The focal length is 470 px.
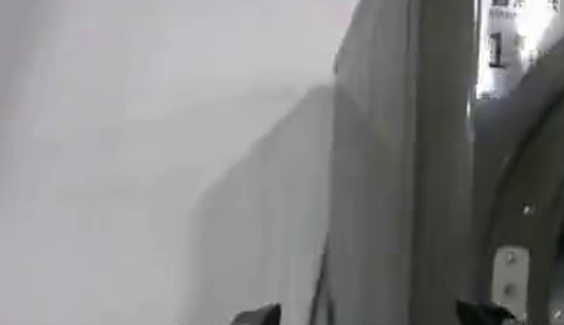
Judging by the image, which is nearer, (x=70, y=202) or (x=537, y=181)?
(x=537, y=181)

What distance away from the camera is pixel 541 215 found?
40.7 centimetres

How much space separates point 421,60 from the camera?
44.3 centimetres

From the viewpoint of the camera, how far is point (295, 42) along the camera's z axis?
1184 millimetres

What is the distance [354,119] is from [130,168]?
55.4 cm

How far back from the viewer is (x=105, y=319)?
1.00 m

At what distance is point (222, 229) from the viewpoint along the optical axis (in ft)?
3.49

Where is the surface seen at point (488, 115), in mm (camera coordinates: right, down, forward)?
(187, -43, 410)

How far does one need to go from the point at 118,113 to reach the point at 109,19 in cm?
21.9

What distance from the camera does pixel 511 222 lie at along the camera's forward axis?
402mm

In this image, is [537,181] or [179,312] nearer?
[537,181]

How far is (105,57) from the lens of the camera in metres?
1.13

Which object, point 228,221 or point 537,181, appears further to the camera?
point 228,221

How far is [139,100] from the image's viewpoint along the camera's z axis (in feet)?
3.65

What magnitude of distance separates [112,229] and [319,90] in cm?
56.0

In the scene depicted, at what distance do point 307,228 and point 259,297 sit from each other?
18.6 centimetres

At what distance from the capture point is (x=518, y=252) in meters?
0.40

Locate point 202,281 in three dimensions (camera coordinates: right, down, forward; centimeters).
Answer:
(-16.7, 25.6, 103.3)

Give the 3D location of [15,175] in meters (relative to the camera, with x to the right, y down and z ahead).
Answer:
(-0.537, 0.030, 1.053)

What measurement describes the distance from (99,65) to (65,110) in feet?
0.41

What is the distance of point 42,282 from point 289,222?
20.20 inches
